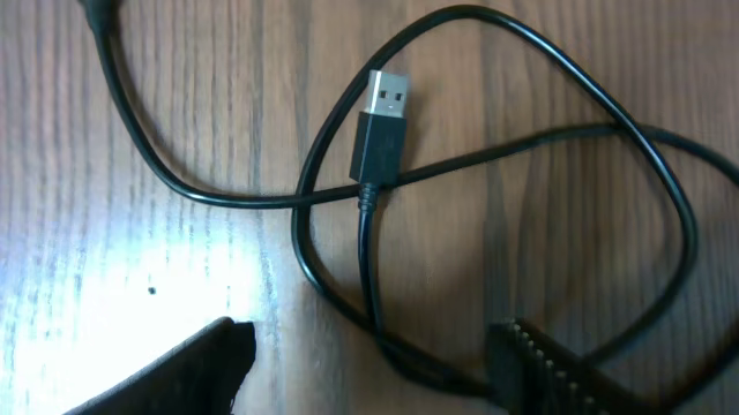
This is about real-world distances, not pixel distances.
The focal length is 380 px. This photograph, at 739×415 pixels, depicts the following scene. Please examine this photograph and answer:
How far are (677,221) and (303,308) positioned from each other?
0.144 meters

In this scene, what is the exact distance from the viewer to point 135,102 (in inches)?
5.23

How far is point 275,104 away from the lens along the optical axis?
13.5 centimetres

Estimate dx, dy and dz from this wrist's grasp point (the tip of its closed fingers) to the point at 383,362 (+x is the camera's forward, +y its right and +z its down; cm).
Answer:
(3.5, 0.5, 2.0)

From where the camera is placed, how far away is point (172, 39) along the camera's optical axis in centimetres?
13.5

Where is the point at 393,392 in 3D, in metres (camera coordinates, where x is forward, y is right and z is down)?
(0.130, 0.007, 0.064)

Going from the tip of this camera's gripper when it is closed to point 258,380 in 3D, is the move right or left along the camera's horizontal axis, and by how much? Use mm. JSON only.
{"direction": "left", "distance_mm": 38}

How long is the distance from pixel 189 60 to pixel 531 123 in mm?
128

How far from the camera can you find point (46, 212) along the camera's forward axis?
0.128m

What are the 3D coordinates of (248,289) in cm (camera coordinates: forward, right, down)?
(13.0, -4.3, 2.8)

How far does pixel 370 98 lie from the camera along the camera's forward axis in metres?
0.115

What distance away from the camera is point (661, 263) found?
0.458 ft

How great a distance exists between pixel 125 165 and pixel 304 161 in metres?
0.063

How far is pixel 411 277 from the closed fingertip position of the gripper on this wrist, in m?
0.042

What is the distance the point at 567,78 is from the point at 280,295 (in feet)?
0.440

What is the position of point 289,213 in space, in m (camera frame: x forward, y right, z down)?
(0.133, -0.029, 0.002)

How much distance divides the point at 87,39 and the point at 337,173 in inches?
4.02

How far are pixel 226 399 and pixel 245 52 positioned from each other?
0.114 m

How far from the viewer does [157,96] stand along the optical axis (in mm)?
133

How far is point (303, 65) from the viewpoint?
0.137 m

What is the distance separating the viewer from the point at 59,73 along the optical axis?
0.432ft

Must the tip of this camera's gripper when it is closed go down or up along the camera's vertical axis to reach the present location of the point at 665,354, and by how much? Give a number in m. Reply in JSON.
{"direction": "down", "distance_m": 0.020}
